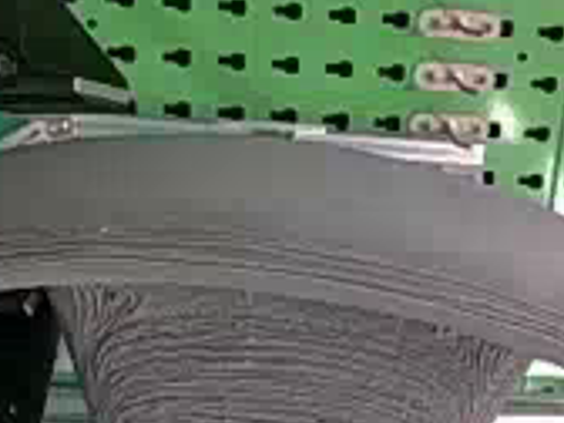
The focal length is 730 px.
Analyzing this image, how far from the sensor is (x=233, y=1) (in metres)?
0.673

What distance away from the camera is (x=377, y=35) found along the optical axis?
667 millimetres

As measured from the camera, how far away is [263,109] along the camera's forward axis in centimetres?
70.0

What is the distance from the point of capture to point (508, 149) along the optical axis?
69.4 centimetres

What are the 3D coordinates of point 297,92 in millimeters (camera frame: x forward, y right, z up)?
(693, 17, 114)

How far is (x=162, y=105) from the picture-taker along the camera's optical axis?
70.7 cm

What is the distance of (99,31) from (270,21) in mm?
154

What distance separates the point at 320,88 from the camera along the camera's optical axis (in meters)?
0.690

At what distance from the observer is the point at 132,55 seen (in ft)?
2.315

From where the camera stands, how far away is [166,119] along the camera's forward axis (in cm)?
70.2

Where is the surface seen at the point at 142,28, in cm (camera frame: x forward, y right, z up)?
(68.4, -12.3, 16.7)

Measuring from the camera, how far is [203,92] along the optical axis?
0.700m

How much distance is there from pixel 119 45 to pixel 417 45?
0.274 m

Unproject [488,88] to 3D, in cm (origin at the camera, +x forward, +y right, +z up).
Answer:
(67.5, 20.0, 11.9)
